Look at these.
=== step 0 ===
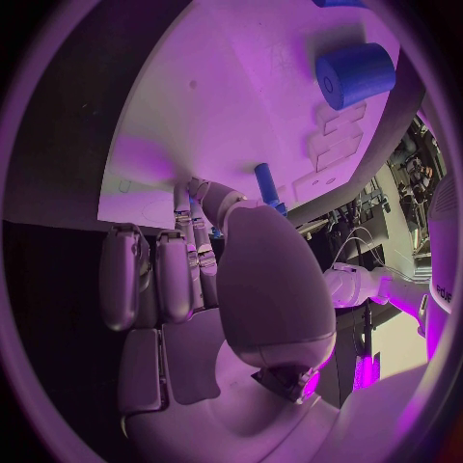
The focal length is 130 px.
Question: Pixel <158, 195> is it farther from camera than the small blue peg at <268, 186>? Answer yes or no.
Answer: yes

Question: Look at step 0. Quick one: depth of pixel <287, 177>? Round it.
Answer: Roughly 19cm.

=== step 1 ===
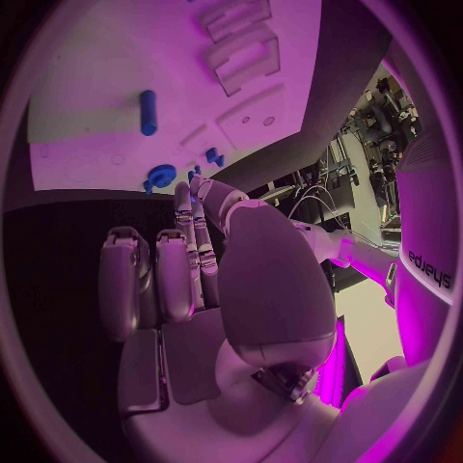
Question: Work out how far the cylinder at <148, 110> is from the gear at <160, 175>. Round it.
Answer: Somewhere around 17cm.

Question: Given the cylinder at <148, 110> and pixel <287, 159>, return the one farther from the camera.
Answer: Pixel <287, 159> is deeper.

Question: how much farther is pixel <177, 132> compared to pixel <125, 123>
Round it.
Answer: Pixel <177, 132> is 6cm farther back.

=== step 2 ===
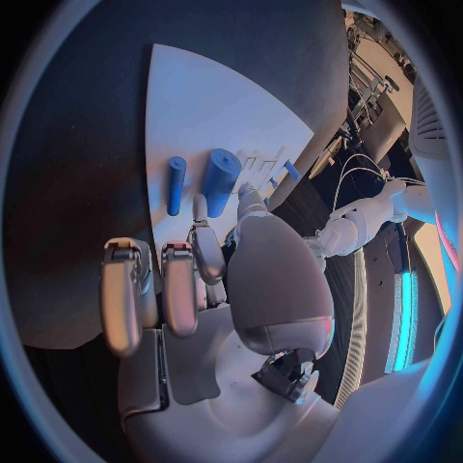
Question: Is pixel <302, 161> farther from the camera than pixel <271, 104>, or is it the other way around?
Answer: Probably pixel <302, 161>.

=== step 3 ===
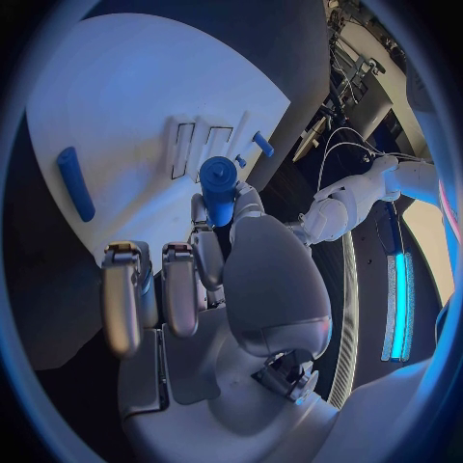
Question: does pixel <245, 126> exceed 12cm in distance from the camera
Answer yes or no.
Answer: yes

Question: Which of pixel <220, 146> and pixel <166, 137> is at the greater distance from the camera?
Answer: Pixel <220, 146> is the farther one.

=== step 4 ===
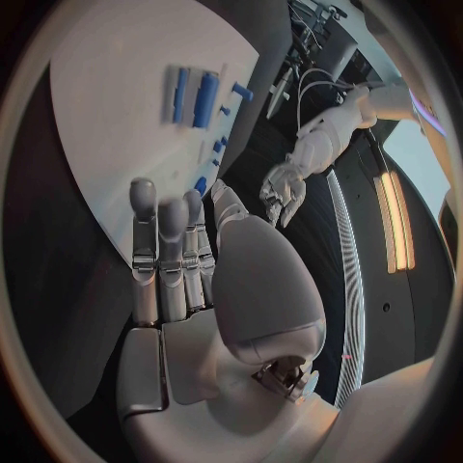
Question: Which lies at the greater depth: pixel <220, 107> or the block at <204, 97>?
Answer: I'd go with pixel <220, 107>.

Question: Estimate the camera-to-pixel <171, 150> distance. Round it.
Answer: 17cm or so.

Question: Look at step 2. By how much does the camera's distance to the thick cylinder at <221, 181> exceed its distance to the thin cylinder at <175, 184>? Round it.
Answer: About 2cm further away.

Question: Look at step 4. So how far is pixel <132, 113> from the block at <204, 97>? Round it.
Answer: approx 9cm

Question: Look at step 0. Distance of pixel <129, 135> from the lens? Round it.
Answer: Pixel <129, 135> sits about 7cm away.

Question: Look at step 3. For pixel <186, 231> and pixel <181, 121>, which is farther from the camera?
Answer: pixel <186, 231>

